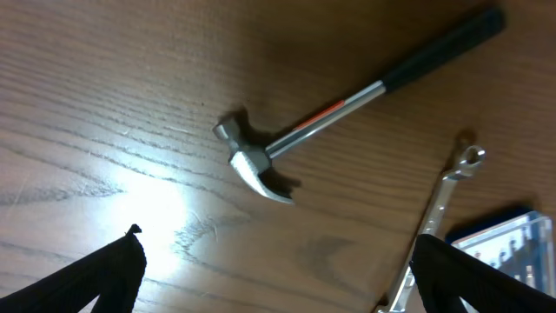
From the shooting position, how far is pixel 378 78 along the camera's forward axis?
0.575 feet

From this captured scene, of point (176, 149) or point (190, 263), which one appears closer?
point (176, 149)

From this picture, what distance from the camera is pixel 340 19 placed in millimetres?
163

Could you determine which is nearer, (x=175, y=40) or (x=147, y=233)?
(x=175, y=40)

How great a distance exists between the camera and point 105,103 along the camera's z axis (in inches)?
6.43

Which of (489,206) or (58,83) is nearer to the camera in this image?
(58,83)

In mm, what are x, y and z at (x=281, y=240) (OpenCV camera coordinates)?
(5, 61, 202)

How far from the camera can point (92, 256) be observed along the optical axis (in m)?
0.073

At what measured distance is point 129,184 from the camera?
0.586 feet

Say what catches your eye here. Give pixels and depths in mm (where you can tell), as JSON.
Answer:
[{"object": "hammer", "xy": [299, 130], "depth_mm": 177}, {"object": "clear blue-edged case", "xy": [502, 245]}, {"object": "wrench", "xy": [441, 204], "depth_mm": 206}]

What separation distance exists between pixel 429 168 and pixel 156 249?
0.198 metres

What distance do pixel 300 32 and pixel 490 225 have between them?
8.08 inches

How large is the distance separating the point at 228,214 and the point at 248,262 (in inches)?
1.62

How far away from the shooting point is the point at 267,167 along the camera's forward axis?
174 mm

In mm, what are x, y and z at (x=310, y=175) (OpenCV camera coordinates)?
(24, 13, 189)

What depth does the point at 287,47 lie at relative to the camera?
0.541ft

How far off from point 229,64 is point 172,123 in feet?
0.161

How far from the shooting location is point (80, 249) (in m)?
0.188
